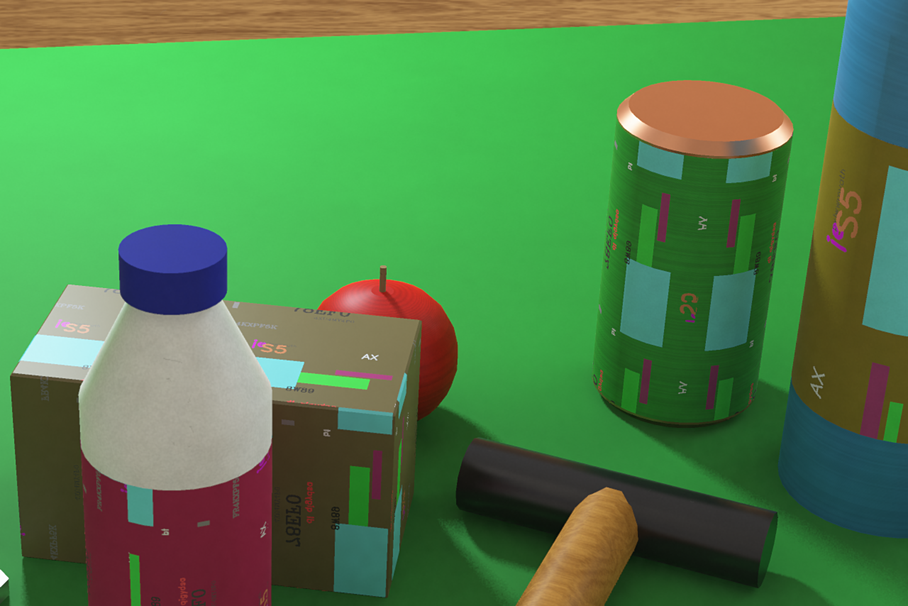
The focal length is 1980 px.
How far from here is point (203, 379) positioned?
550 mm

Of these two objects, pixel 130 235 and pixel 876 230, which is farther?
pixel 876 230

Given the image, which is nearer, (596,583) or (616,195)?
(596,583)

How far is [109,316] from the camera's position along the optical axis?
67.9cm

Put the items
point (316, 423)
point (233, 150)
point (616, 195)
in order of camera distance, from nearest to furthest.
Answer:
1. point (316, 423)
2. point (616, 195)
3. point (233, 150)

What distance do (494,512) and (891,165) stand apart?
183 millimetres

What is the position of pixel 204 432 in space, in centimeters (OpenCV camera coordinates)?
(-6.9, 3.6, 55.1)

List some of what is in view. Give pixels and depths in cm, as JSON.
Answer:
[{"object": "bottle", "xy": [176, 436], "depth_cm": 54.8}]

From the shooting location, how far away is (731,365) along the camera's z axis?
2.492ft

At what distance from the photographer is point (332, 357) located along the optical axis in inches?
26.06

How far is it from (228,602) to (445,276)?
0.316 meters

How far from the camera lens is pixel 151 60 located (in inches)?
42.49

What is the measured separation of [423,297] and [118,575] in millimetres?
209

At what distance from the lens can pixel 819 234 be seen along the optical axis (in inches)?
27.24

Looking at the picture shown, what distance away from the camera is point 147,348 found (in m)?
0.548

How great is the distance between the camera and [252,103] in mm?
1034

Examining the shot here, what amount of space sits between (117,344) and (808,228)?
0.465m

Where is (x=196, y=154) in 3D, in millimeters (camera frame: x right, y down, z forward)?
(-127, -73, 975)
